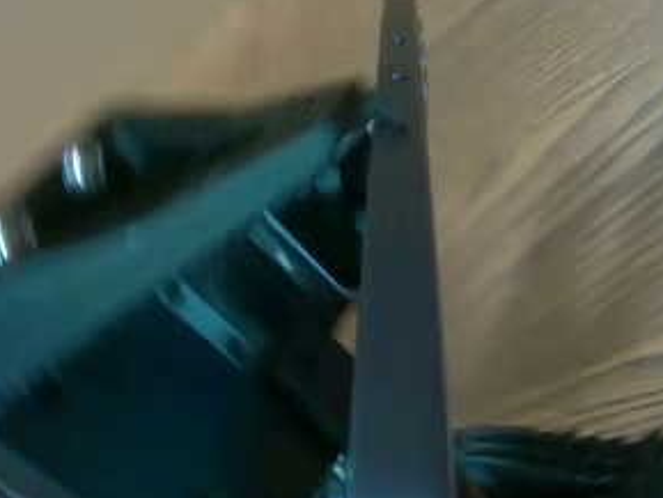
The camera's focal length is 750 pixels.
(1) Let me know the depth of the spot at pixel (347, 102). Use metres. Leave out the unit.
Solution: 0.110
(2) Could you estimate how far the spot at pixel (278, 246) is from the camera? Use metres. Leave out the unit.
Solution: 0.197
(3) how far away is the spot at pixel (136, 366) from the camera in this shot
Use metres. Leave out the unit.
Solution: 0.157
